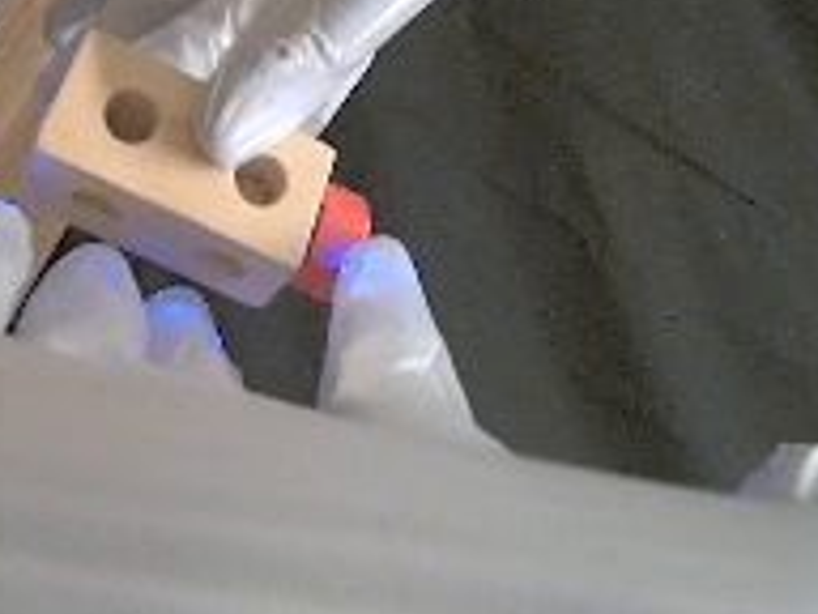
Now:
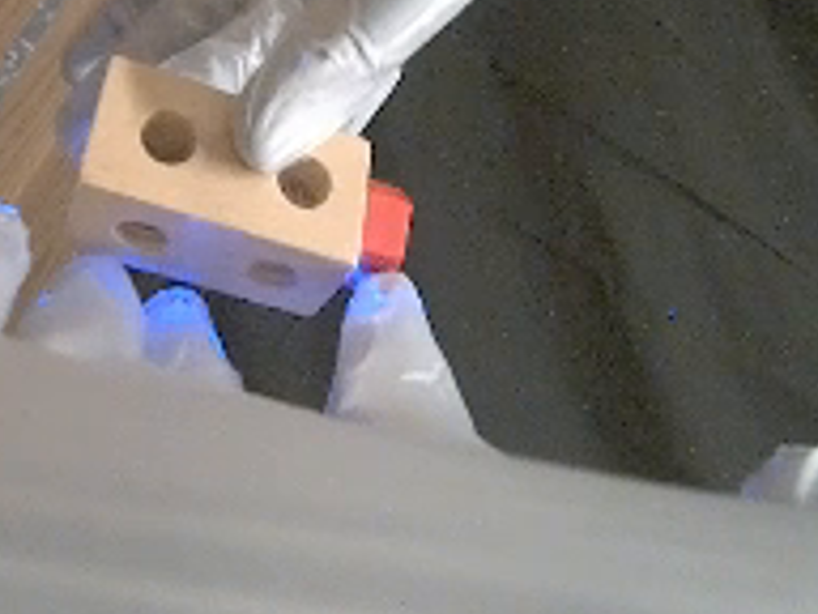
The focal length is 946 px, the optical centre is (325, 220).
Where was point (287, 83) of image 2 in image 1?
[248, 79]
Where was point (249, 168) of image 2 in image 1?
[207, 160]
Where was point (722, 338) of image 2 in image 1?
[705, 299]
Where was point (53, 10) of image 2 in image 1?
out of view
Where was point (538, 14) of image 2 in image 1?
out of view
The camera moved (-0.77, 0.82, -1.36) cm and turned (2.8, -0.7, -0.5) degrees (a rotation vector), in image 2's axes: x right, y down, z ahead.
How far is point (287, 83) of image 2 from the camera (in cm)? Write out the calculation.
Same point in image 1: (248, 79)
Lens distortion: small, but non-square pixels can throw off triangulation
Depth ≈ 19.9 cm
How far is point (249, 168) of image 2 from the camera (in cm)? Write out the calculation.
Same point in image 1: (207, 160)
Lens distortion: small
Corrected for the turn = (207, 160) rotated by (-2.8, 0.7, 0.5) degrees = (219, 205)
Parallax in y = 205 − 168 = 37 px
Pixels from centre = 205 − 220 = -15 px
Depth = (focal length × move down − pixels from centre × move ahead) / parallax = (946 × 0.82 − (-15) × (-1.36)) / 37 = (775.72 − 20.4) / 37 = 755.32 / 37 = 20.4 cm
